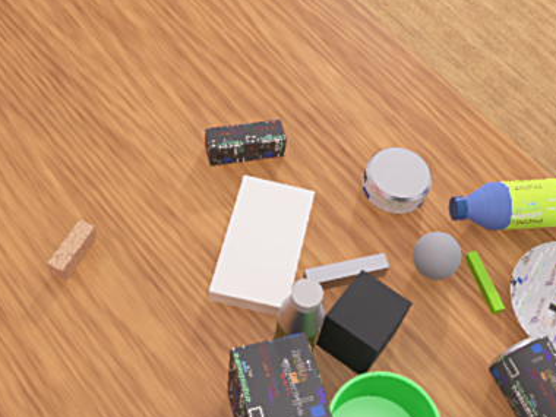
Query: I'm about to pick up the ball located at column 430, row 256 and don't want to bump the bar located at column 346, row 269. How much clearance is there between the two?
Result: 1.2 inches
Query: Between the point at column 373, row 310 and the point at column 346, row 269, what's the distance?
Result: 3.8 inches
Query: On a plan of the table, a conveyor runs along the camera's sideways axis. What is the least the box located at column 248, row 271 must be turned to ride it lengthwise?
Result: 78°
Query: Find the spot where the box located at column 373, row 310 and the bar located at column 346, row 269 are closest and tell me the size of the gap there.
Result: 0.8 inches
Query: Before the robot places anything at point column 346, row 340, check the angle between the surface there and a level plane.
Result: 89°
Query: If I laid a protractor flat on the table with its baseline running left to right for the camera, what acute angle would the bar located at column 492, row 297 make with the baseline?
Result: 73°
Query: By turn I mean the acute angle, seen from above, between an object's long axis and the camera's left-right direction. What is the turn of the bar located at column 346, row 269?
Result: 16°
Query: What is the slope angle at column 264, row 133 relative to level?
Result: 1°
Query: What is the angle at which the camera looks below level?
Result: 56°
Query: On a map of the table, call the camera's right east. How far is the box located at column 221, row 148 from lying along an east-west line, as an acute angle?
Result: 14°
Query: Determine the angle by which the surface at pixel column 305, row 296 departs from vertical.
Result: 89°
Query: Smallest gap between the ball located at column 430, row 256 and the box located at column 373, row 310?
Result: 2.8 inches
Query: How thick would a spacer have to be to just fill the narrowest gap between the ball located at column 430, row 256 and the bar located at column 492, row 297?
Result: 0.9 inches
